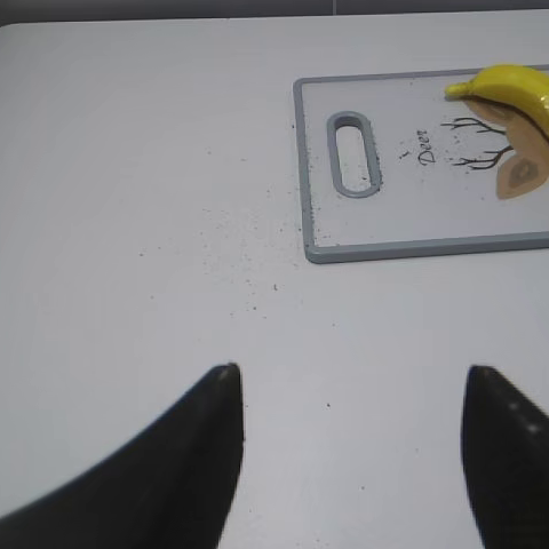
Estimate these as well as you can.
Tell me how much farther the gripper must advance to line up with the board located at (317, 172).
0.371 meters

In this wrist-cam shot, is the board located at (317, 172) right of the fingers?
no

